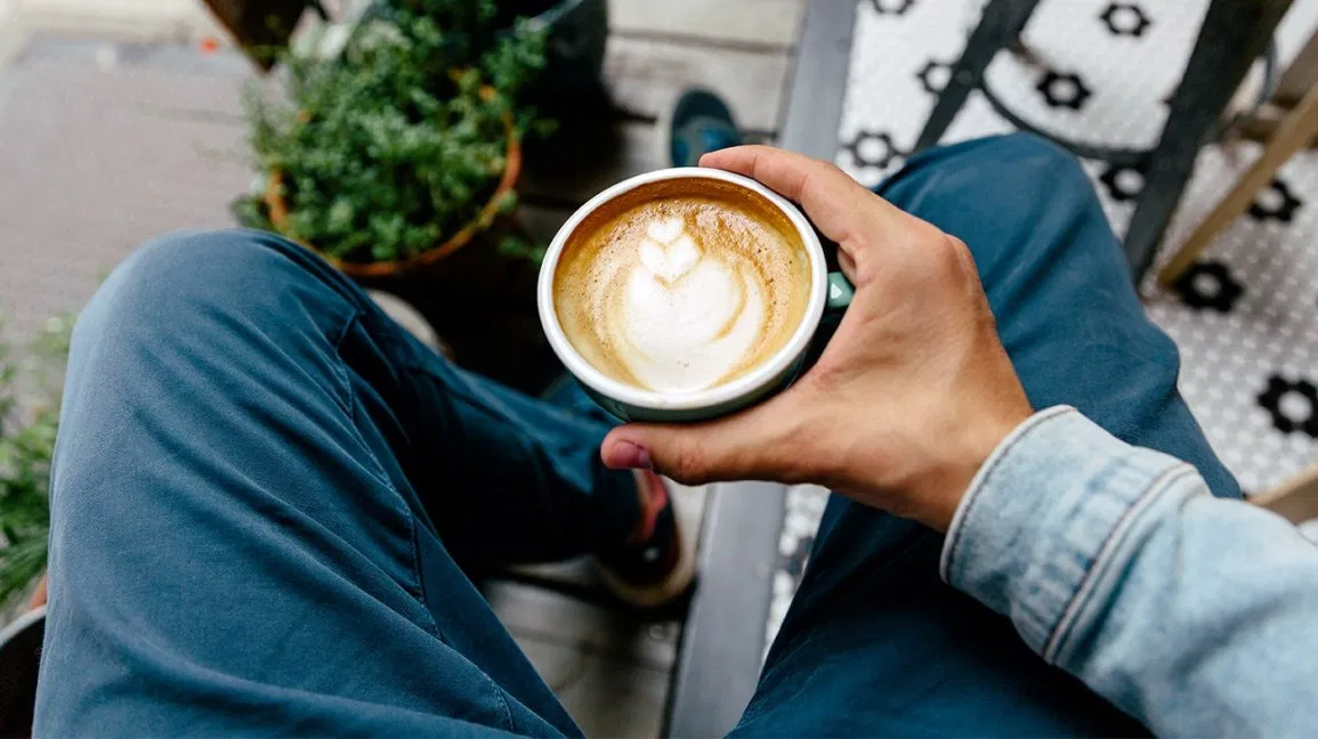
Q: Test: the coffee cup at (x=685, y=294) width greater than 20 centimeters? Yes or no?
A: no
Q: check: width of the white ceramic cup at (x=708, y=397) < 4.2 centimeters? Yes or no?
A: no
